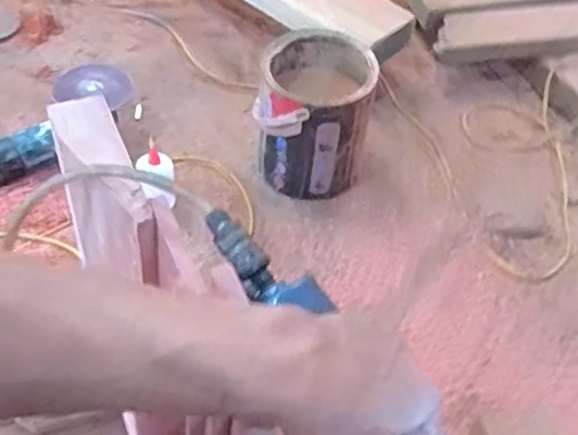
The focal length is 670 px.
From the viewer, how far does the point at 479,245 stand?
102.8 cm

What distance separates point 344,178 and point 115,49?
552 millimetres

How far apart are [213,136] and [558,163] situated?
60.5 centimetres

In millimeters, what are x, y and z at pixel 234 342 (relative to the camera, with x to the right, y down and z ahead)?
(-25, 58, 308)

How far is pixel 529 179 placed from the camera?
113.7cm

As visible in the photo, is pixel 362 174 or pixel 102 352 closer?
pixel 102 352

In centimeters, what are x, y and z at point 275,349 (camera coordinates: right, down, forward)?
(-0.6, 6.2, 31.1)

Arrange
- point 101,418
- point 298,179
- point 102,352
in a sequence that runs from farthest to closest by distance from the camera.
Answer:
point 298,179 → point 101,418 → point 102,352

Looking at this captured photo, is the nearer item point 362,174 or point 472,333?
point 472,333

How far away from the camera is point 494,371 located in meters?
0.88

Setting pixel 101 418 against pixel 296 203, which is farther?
pixel 296 203

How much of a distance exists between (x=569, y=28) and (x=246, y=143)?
686mm

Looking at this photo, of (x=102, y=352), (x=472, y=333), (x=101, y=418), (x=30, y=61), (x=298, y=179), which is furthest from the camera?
(x=30, y=61)

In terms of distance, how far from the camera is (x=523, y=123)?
4.060 feet

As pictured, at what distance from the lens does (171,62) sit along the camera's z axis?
4.380ft

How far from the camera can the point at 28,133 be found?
101.9 cm

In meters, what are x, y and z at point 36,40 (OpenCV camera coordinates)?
(-0.480, -0.335, 1.290)

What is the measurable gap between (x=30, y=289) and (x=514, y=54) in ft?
3.86

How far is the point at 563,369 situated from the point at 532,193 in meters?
0.33

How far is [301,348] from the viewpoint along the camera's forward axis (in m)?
0.32

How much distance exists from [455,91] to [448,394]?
0.64 m

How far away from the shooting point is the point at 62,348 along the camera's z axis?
0.953 ft

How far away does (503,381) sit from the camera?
0.87 meters
